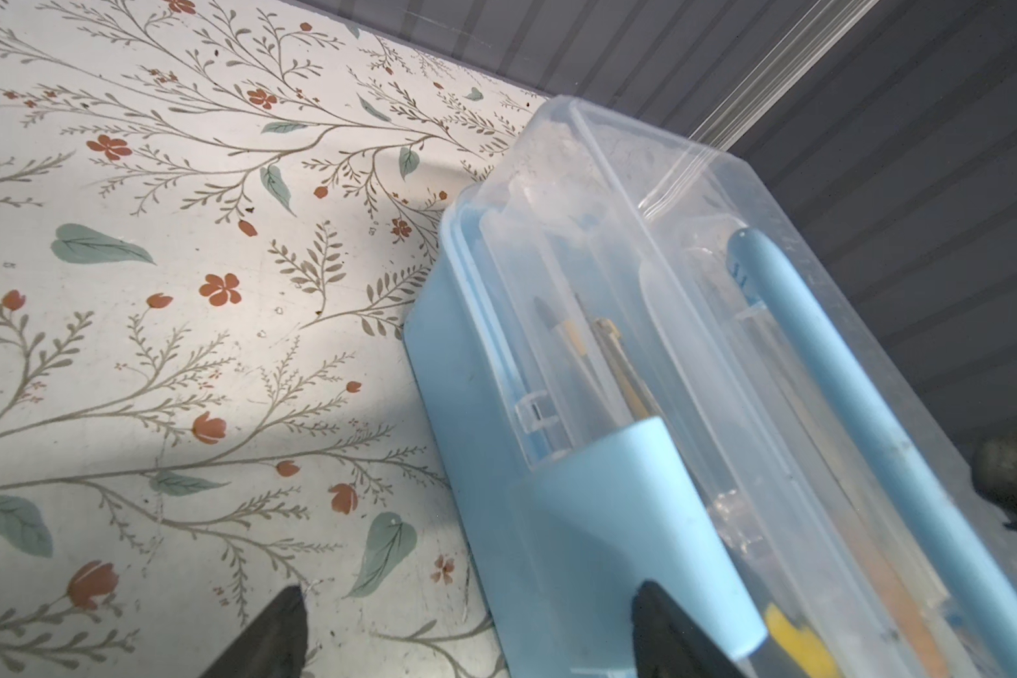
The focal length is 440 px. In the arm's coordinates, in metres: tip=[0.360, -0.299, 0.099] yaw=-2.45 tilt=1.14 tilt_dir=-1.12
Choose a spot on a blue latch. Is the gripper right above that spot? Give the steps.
Blue latch: pixel (622, 509)
Where the gripper would land: (356, 644)
Offset right in the image ≈ 0.037 m
Offset up in the image ≈ 0.023 m
Image right, in the arm's axes = (cos(yaw), sin(yaw)) = (cos(-2.45), sin(-2.45)) = (-0.770, -0.638)
Image up, in the arm's axes = (-sin(yaw), cos(yaw)) = (0.638, -0.770)
Move = offset right × image right + offset up × image up = 0.037 × (-0.770, -0.638) + 0.023 × (0.638, -0.770) = (-0.014, -0.041) m
Target = tip + move = (0.360, -0.299) + (-0.014, -0.041) = (0.346, -0.340) m
Distance to move = √((-0.014)² + (-0.041)²) = 0.043 m
Lined up (within 0.02 m)? 0.043 ≥ 0.02, so no
